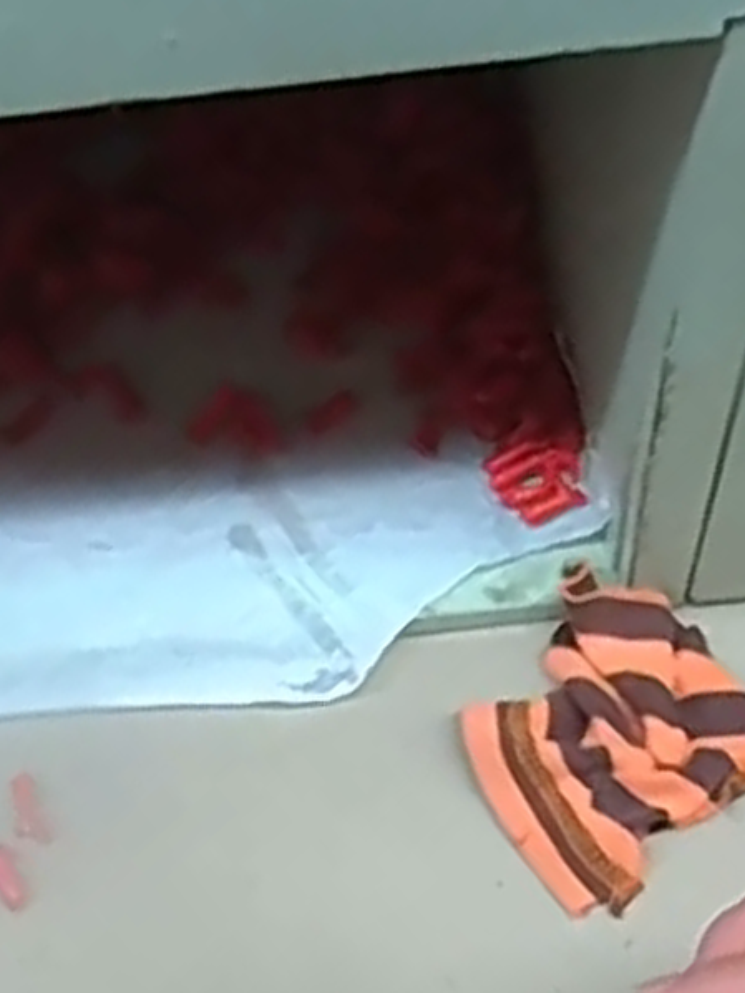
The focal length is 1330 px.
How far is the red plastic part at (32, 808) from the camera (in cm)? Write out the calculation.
Endpoints: (25, 772), (33, 842)
Real size: about 2.2 cm
Size in pixels = sqrt((33 - 25)^2 + (842 - 772)^2) = 70 px
Depth = focal length * real size / size in pixels = 1330 * 2.2 / 70 = 41.8 cm
